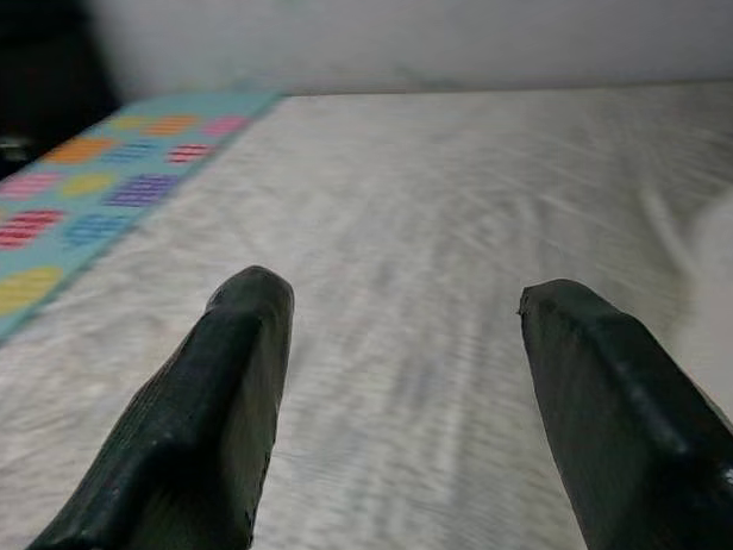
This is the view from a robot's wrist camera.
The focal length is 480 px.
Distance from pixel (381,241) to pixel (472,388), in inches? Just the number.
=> 12.8
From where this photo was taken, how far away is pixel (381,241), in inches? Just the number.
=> 31.4
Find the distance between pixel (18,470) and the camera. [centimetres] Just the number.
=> 54.2
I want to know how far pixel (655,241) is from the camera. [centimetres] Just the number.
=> 71.9
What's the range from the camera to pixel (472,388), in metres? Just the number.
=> 0.548
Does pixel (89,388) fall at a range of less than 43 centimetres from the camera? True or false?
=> False
